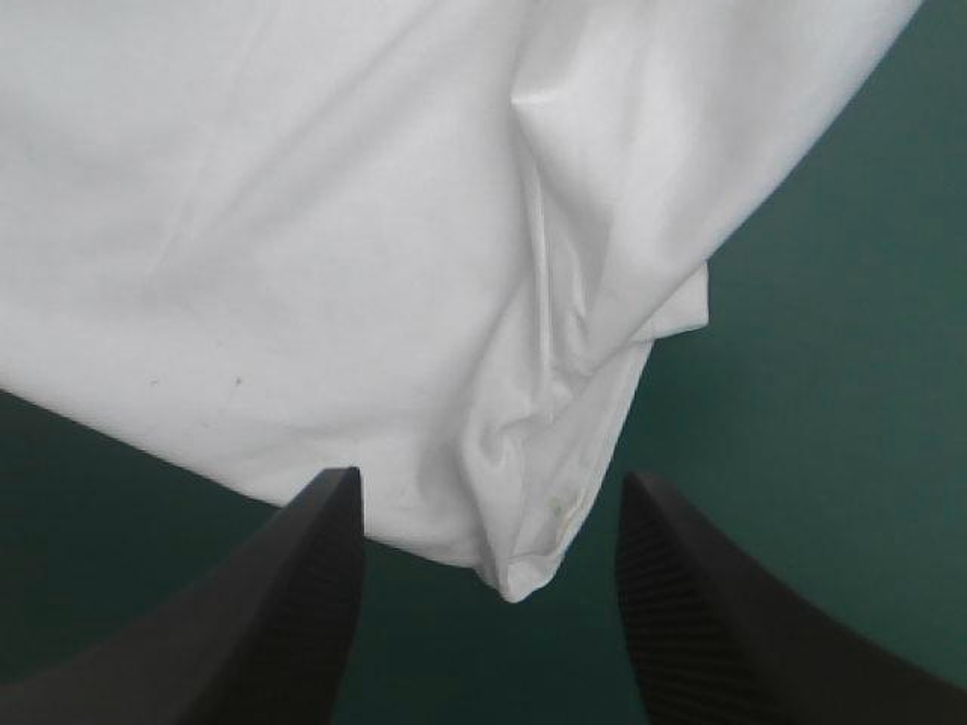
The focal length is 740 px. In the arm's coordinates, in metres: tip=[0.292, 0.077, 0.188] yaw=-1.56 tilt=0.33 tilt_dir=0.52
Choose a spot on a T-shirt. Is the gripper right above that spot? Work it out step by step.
T-shirt: at (546, 514)
Spot straight below the gripper: (539, 416)
Offset right in the image ≈ 0.003 m
Offset up in the image ≈ -0.032 m
Image right, in the arm's axes = (cos(yaw), sin(yaw)) = (cos(-1.56), sin(-1.56)) = (0.011, -1.000)
Image up, in the arm's axes = (-sin(yaw), cos(yaw)) = (1.000, 0.011)
Move = offset right × image right + offset up × image up = 0.003 × (0.011, -1.000) + (-0.032) × (1.000, 0.011) = (-0.032, -0.003) m
Target = tip + move = (0.292, 0.077) + (-0.032, -0.003) = (0.260, 0.074) m
Distance to move = √((-0.032)² + (-0.003)²) = 0.032 m
Lined up (within 0.02 m)? 0.032 ≥ 0.02, so no
